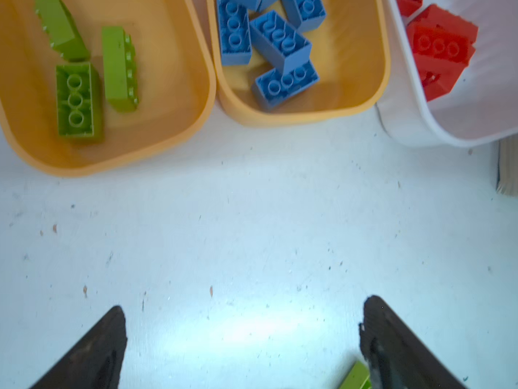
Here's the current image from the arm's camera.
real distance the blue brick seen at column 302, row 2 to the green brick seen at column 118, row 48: 20.0cm.
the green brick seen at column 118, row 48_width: 2.9cm.
